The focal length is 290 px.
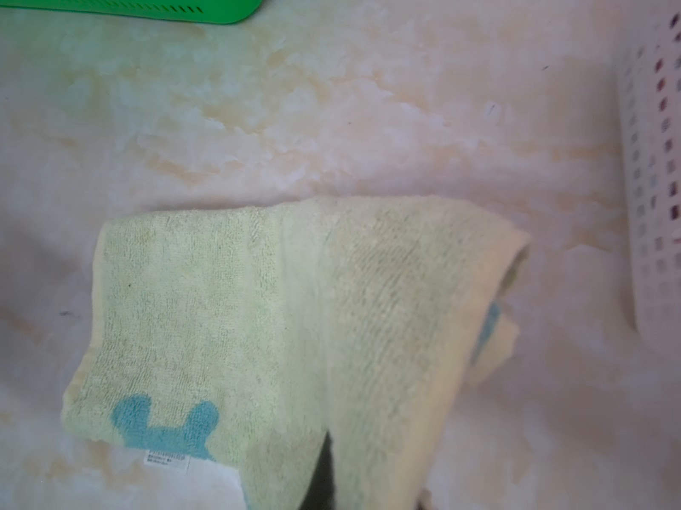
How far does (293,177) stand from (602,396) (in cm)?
22.8

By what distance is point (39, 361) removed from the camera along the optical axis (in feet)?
0.694

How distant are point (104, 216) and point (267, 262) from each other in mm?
149

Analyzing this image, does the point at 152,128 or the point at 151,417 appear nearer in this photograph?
the point at 151,417

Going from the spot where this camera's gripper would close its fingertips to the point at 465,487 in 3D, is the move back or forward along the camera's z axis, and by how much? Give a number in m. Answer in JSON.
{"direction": "forward", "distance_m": 0.061}

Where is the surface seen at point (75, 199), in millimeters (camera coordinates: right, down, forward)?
(-201, -40, 233)

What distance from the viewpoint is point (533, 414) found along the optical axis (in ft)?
0.513

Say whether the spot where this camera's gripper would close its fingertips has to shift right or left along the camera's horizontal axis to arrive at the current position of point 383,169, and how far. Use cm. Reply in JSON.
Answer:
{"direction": "right", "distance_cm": 2.5}

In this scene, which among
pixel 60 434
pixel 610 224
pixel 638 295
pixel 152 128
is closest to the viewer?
pixel 638 295

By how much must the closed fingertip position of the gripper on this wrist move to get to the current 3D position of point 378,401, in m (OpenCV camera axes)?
(0.005, -0.015, -0.022)

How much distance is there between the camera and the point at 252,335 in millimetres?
172

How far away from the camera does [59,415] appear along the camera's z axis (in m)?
0.202

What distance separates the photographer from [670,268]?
4.83 inches

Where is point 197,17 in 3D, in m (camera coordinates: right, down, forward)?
(-0.112, -0.175, 0.233)

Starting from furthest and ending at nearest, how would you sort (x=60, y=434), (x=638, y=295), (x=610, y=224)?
(x=60, y=434) → (x=610, y=224) → (x=638, y=295)

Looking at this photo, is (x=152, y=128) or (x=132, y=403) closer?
(x=132, y=403)

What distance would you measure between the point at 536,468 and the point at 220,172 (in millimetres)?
267

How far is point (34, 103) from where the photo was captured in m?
0.258

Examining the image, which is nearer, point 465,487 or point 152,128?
point 465,487

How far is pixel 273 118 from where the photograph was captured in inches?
8.63

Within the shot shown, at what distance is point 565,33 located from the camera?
0.195m

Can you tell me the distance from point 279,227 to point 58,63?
0.269m

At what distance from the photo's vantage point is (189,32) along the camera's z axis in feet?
0.811

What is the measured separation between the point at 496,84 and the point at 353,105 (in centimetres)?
10.3

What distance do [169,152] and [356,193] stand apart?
0.149 meters

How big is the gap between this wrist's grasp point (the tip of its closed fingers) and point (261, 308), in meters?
0.094

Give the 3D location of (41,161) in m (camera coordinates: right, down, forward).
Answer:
(-0.237, -0.070, 0.245)
